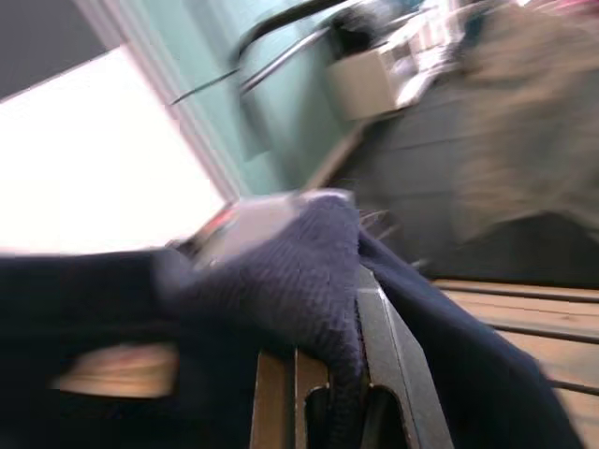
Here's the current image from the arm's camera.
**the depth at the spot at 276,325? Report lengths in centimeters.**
7.0 cm

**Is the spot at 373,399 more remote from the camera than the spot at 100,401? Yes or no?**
no

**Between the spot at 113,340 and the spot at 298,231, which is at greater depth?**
the spot at 113,340

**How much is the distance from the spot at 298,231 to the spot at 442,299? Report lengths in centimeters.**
4.8 cm

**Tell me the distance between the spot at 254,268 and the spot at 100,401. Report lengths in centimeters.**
8.9 cm

